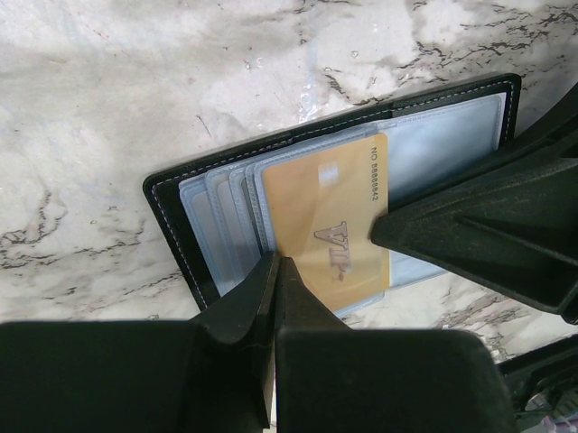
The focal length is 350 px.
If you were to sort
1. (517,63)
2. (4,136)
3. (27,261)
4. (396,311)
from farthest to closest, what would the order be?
(396,311) > (517,63) > (27,261) > (4,136)

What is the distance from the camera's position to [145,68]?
113 millimetres

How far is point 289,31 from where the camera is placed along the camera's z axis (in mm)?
121

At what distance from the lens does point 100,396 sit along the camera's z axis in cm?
2.9

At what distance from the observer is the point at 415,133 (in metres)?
0.153

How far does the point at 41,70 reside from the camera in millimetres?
104

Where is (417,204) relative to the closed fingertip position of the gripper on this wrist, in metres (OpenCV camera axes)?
(0.060, -0.026, 0.002)

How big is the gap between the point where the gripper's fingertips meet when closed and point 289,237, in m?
0.013

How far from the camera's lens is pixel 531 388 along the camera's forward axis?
0.338 meters

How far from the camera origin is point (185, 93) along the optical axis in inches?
4.72

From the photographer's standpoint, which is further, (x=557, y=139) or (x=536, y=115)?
(x=536, y=115)

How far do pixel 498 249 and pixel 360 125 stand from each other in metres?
0.078

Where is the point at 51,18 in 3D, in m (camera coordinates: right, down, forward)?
(-0.068, -0.057, 0.099)

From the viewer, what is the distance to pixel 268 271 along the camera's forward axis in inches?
4.67

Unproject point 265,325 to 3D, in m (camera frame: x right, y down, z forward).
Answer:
(-0.006, 0.024, 0.080)

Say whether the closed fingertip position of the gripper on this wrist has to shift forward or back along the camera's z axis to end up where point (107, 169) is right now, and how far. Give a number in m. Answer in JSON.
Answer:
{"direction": "back", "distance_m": 0.026}

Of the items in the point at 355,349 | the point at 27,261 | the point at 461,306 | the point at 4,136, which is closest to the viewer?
the point at 355,349

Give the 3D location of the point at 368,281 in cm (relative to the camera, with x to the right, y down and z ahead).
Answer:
(3.9, 3.1, 17.8)

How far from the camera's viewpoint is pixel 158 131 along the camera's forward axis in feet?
0.404

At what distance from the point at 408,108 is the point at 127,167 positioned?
11.3 centimetres

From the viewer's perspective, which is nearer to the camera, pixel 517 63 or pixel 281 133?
pixel 281 133

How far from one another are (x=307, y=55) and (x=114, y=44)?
63mm

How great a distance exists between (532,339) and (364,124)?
0.276 m

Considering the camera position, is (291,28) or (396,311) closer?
(291,28)

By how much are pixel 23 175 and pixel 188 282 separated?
0.232 feet

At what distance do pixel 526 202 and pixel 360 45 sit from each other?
0.291 feet

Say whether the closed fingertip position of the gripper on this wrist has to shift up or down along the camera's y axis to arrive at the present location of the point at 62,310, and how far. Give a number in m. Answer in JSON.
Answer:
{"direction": "down", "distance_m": 0.018}
